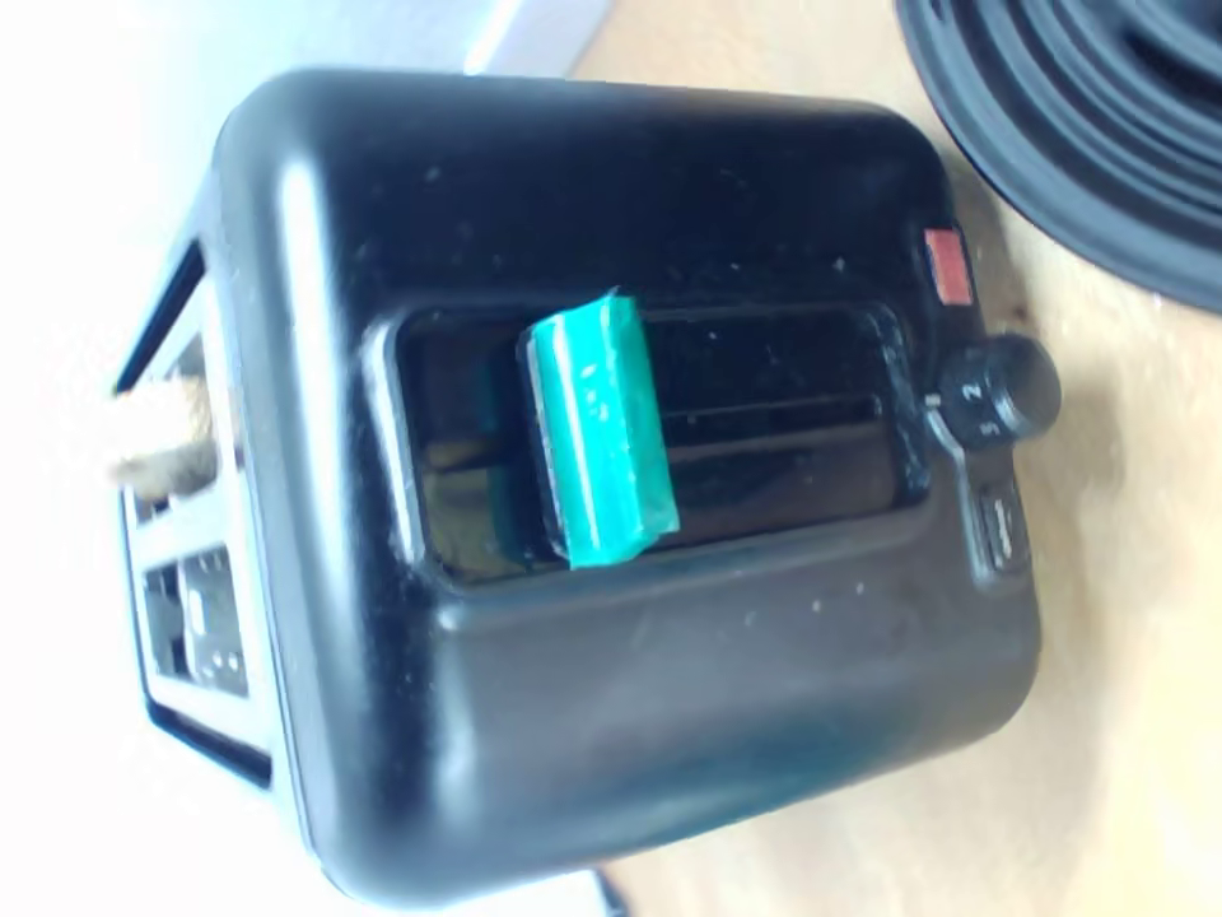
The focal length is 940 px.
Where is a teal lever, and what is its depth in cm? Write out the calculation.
Position in the image: (601, 431)
Endpoints: (538, 442), (660, 419)
Apparent span = √((660 - 538)² + (442 - 419)²) = 124 px
Real span ≈ 2.8 cm
Distance = focal length × real span / apparent span = 940 × 2.8 / 124 = 21.2 cm
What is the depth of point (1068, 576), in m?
0.307
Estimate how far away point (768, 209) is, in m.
0.262
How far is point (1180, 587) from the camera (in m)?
0.279
